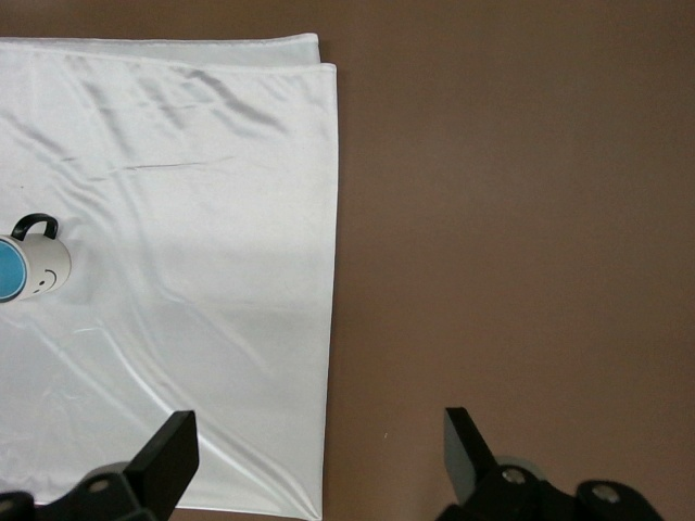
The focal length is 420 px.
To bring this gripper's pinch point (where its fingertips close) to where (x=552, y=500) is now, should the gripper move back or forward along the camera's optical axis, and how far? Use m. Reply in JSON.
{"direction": "back", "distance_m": 0.064}

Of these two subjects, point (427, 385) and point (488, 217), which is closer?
point (488, 217)

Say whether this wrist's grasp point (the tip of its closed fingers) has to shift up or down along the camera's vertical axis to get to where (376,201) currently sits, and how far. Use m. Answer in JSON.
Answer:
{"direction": "up", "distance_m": 0.145}

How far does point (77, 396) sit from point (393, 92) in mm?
657

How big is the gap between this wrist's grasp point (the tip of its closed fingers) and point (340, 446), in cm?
52.7

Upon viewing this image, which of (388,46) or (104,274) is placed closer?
(388,46)

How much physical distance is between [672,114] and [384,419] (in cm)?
58.0

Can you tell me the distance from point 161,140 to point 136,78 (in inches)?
3.52

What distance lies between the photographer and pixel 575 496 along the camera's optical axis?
4.06 inches

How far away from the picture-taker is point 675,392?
60.5cm

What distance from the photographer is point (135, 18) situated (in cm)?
56.8

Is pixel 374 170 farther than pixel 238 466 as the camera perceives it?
No

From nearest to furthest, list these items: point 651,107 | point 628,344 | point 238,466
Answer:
point 651,107 → point 628,344 → point 238,466

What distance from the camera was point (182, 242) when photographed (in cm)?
60.7

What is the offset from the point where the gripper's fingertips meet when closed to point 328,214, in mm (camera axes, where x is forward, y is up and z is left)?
(428, 127, 19)

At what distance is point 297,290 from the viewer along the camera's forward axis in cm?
60.9

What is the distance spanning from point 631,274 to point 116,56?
2.550 feet

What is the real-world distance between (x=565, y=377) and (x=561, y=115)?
1.213 ft

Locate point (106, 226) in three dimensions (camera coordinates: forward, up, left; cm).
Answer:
(60.8, 5.2, 35.4)

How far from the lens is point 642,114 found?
21.86 inches

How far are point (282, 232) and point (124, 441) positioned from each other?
1.370ft

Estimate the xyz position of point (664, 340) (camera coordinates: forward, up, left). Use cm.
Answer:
(59.5, -11.2, -44.9)

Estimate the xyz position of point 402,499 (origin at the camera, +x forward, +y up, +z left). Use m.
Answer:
(0.649, -0.370, -0.081)

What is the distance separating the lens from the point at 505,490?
0.324 ft

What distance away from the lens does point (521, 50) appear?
55.2cm

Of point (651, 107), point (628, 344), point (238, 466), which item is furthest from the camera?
point (238, 466)

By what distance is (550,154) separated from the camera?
0.568m
